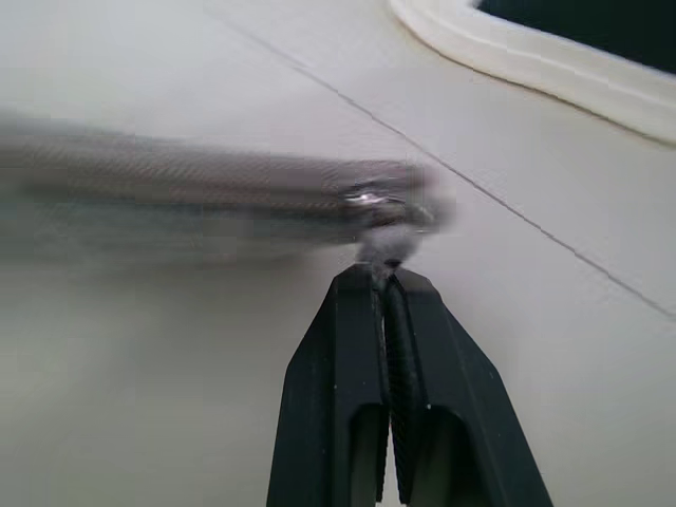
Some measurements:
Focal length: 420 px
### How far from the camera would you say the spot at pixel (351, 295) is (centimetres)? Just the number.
7.6

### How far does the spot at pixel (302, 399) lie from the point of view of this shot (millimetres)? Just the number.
62

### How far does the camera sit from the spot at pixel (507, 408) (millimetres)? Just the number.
62

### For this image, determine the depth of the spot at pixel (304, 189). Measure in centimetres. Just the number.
8.2

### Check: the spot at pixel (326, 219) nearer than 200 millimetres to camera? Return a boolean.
True

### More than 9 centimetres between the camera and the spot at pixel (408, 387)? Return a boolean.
False

